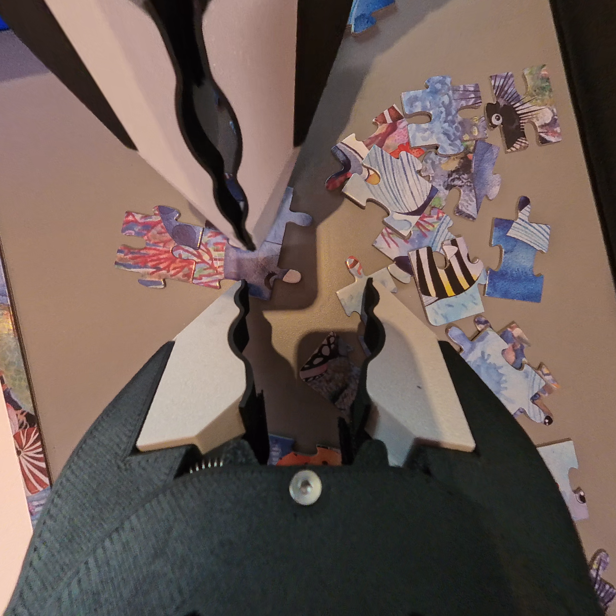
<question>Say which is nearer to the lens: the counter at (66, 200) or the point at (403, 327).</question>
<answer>That's the point at (403, 327).</answer>
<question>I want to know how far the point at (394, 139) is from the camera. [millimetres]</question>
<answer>Approximately 155 millimetres.</answer>
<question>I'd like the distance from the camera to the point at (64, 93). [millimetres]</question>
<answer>Roughly 152 millimetres from the viewpoint.</answer>
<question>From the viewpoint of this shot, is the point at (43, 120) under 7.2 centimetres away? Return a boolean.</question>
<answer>False</answer>
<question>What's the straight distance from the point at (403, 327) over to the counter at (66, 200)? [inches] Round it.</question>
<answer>Somewhere around 8 inches.</answer>
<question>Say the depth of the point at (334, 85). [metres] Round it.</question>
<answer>I'd say 0.15 metres.</answer>
